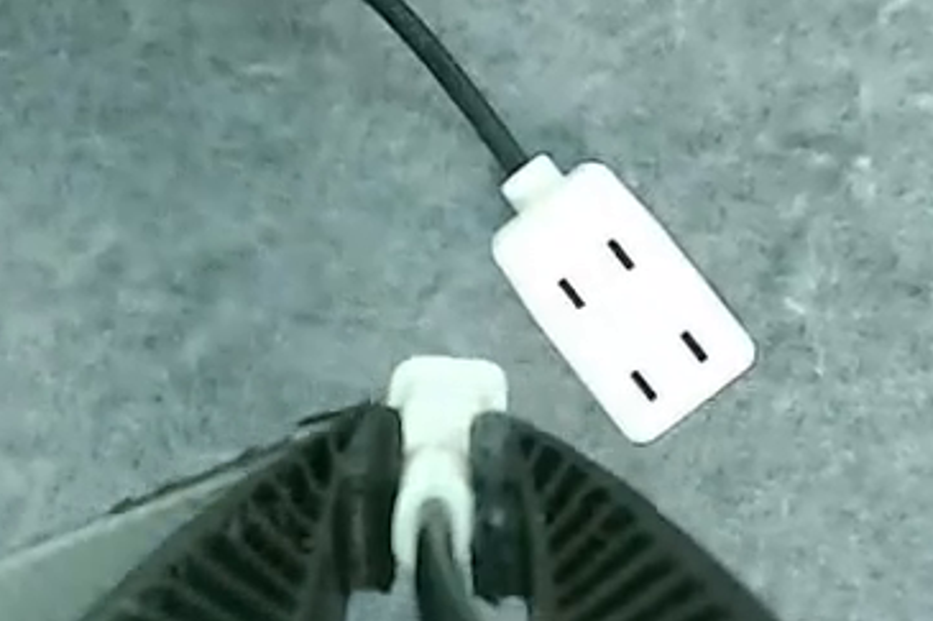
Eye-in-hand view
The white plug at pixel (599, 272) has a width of 3.0 cm.
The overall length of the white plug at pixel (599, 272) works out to 5.6 cm.
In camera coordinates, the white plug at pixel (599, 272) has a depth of 21.4 cm.
